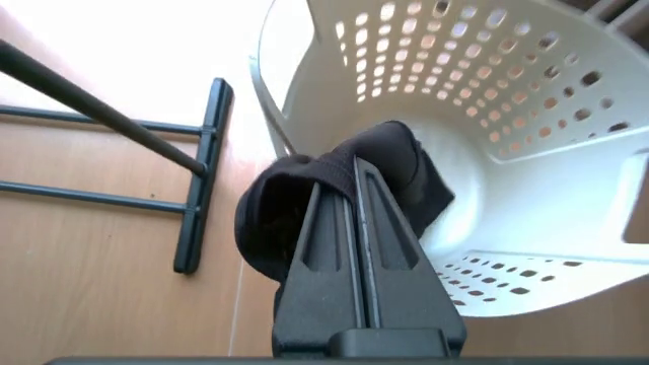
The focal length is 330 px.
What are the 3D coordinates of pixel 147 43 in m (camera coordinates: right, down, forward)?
(-0.399, -0.317, 0.738)

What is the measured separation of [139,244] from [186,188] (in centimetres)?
14.2

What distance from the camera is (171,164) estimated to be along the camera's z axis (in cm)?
67.3

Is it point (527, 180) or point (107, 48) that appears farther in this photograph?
point (107, 48)

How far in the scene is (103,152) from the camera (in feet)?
2.222

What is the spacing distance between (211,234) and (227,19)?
1.584 ft

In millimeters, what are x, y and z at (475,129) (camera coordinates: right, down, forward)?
(287, -100, 616)

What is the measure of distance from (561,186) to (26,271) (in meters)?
0.962

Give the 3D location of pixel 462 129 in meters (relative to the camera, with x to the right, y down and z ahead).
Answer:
(0.267, -0.101, 0.623)

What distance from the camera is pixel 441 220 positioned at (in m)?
0.601

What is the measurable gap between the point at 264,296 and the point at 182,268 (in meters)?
0.161

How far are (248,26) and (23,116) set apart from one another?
0.518 m

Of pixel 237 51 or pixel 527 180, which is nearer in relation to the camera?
pixel 527 180

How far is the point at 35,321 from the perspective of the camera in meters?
0.619

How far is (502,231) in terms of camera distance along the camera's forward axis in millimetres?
529

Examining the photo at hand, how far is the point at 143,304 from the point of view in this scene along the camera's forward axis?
622 mm

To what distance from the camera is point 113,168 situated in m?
0.671

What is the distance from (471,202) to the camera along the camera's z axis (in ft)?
1.977

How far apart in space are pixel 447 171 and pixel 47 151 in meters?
0.821

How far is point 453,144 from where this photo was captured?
628mm
